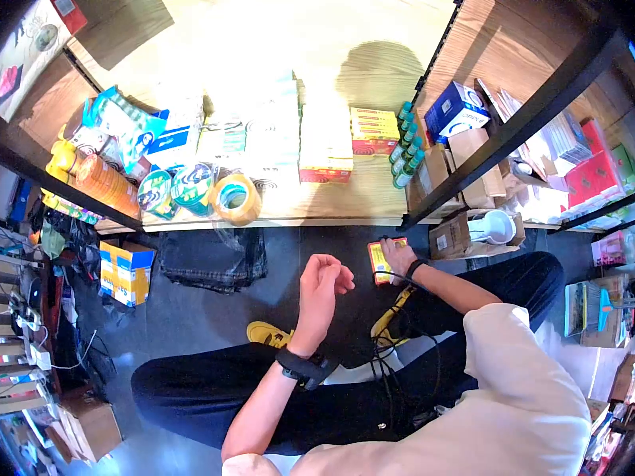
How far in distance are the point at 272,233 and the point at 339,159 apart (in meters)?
0.32

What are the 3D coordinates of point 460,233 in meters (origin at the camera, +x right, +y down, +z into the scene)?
(0.385, -0.015, 0.579)

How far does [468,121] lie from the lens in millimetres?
509

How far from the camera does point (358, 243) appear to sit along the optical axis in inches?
30.98

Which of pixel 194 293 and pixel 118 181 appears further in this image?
pixel 194 293

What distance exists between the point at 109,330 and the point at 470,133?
1.45 metres

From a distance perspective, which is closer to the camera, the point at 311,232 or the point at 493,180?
the point at 493,180

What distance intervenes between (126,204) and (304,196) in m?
0.61

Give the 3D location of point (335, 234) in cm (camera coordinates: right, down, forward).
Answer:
(5.7, -1.2, 79.2)

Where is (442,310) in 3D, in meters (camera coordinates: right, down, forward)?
(0.348, 0.198, 0.596)

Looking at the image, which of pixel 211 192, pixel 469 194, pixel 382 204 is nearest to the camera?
pixel 469 194

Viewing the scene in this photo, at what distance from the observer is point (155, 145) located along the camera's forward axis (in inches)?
20.79

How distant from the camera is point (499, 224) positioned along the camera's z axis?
1.808 ft

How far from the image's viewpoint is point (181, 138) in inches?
20.97

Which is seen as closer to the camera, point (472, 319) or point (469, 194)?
point (472, 319)

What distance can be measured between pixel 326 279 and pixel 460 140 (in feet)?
1.82

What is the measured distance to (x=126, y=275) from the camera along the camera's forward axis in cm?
64.4

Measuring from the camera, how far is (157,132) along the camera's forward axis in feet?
1.70

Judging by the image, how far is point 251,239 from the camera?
2.492ft

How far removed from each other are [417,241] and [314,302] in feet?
1.89

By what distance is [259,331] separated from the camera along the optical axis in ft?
2.22

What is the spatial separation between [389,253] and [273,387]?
53.0cm

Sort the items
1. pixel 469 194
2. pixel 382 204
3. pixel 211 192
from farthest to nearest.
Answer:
pixel 382 204, pixel 211 192, pixel 469 194
